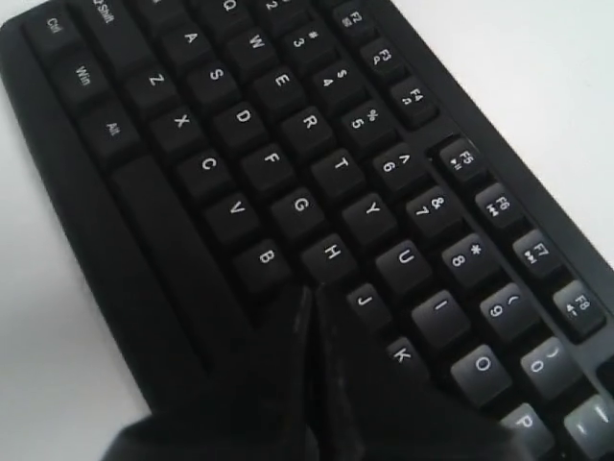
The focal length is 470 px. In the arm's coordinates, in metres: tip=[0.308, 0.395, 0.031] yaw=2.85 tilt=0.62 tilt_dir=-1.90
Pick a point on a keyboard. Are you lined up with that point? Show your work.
Keyboard: at (231, 149)
Spot straight below the gripper: (308, 343)
Gap right in the image ≈ -0.026 m
Gap up in the image ≈ 0.063 m
Image right, in the arm's axes = (cos(yaw), sin(yaw)) = (cos(2.85), sin(2.85)) = (-0.958, 0.287)
Image up, in the arm's axes = (-sin(yaw), cos(yaw)) = (-0.287, -0.958)
Move = gap right × image right + gap up × image up = -0.026 × (-0.958, 0.287) + 0.063 × (-0.287, -0.958) = (0.007, -0.068) m
Goal = tip + move = (0.308, 0.395) + (0.007, -0.068) = (0.315, 0.327) m
Length of the move = √(0.007² + (-0.068)²) = 0.068 m
Lined up (within 0.02 m)? 0.068 ≥ 0.02, so no
